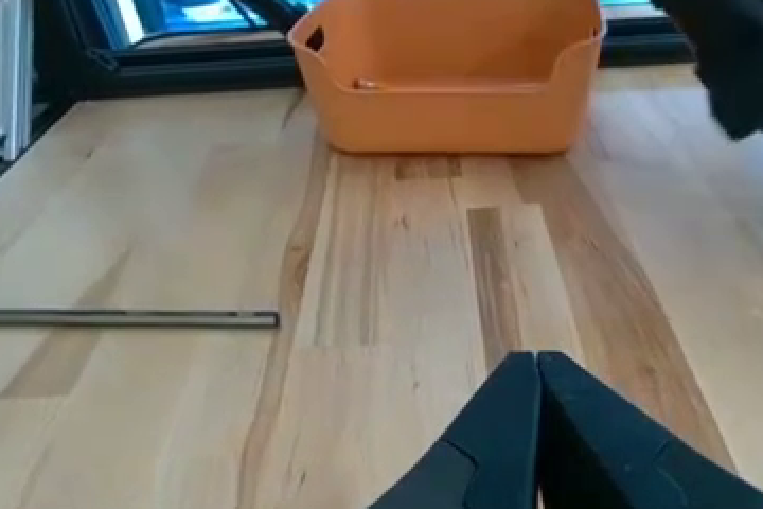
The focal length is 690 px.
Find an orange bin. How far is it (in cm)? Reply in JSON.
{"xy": [448, 68], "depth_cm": 56.1}
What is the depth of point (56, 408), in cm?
29.0
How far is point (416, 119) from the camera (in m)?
0.448
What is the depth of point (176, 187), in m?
0.448
